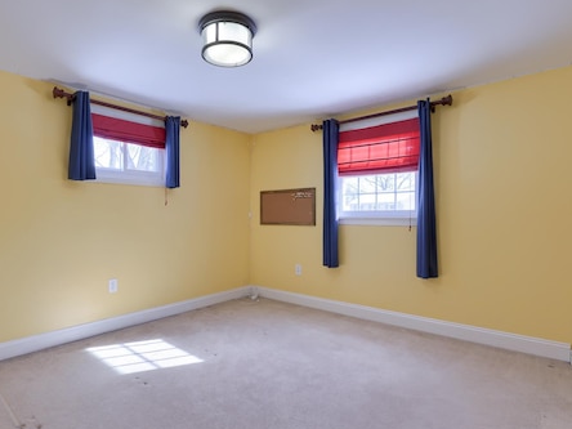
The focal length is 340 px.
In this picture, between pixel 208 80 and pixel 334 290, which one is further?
pixel 334 290

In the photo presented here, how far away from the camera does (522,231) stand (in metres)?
3.05

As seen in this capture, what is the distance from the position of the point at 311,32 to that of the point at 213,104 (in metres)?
1.56

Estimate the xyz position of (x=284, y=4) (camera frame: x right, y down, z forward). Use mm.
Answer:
(-23, -1145, 1933)

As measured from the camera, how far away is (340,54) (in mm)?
2561

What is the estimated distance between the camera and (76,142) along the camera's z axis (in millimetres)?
2762

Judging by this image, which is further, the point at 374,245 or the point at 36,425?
the point at 374,245

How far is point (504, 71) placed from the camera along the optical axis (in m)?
2.98

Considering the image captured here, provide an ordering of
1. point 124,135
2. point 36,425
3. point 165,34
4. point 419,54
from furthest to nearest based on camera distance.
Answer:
1. point 124,135
2. point 419,54
3. point 165,34
4. point 36,425

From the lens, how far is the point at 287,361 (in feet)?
8.67

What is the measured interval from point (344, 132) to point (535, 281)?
221 centimetres

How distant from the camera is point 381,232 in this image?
3.75m

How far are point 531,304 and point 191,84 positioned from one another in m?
3.35

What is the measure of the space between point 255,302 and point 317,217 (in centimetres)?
135

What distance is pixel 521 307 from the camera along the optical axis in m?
3.05

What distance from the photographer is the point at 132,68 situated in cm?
260

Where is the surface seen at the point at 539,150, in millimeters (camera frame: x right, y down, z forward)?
(1978, -503, 3002)

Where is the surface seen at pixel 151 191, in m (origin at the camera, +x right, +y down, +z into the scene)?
(-1.45, -0.25, 3.55)

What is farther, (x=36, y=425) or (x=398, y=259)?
(x=398, y=259)

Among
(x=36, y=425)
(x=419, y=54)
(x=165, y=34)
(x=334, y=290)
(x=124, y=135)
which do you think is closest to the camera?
(x=36, y=425)

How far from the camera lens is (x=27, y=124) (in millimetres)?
2611

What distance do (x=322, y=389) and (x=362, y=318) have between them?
1678 mm

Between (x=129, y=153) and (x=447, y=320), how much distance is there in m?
3.46
